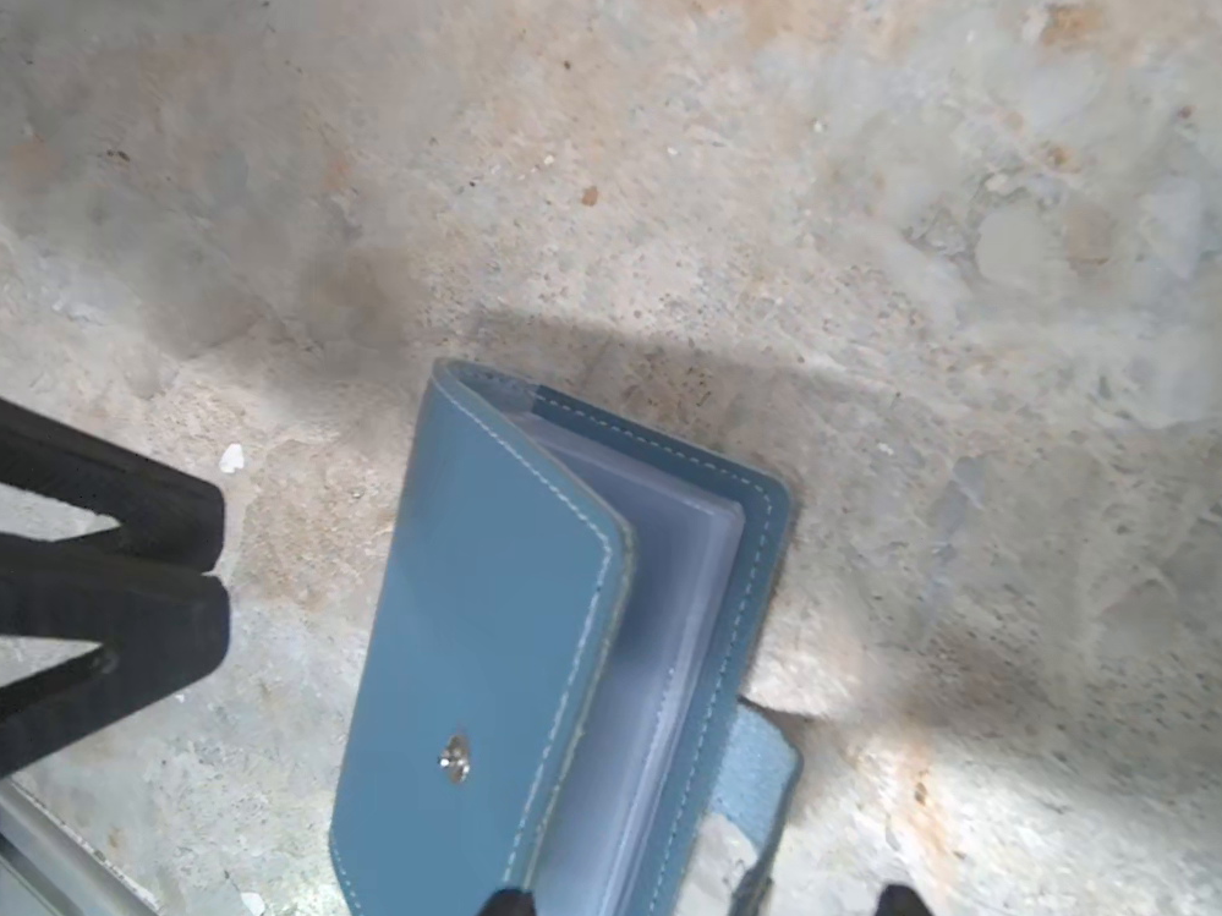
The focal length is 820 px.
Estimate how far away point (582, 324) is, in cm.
16.8
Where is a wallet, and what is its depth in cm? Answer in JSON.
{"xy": [554, 733], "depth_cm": 12.1}
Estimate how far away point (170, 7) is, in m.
0.209
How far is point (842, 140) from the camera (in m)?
0.145
